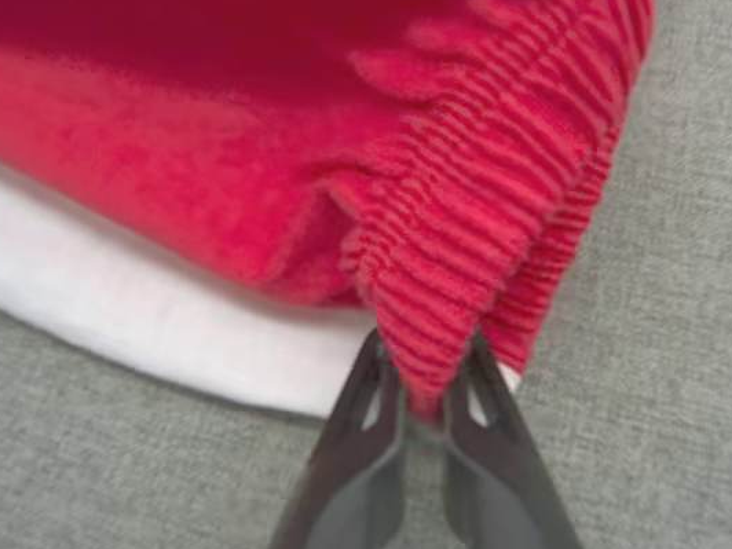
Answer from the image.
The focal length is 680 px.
Q1. For this image, determine the depth of the surface at <46, 402>. No need to be exact.
A1. 11 cm

Q2. Camera distance of the surface at <267, 284>? No need to be exact.
A2. 11 cm

Q3. depth from camera for the surface at <515, 392>
No need to be exact.
A3. 10 cm

Q4. 24 cm — is the surface at <457, 8> closer than that to the camera?
A4. Yep

Q5. Looking at this photo, what's the depth of the surface at <174, 476>? No need to be exact.
A5. 10 cm

Q6. What is the Euclidean distance between the surface at <46, 402> and the surface at <515, 392>? No need to be exact.
A6. 8 cm

Q7. Depth reading at the surface at <226, 326>? No need to be exact.
A7. 11 cm

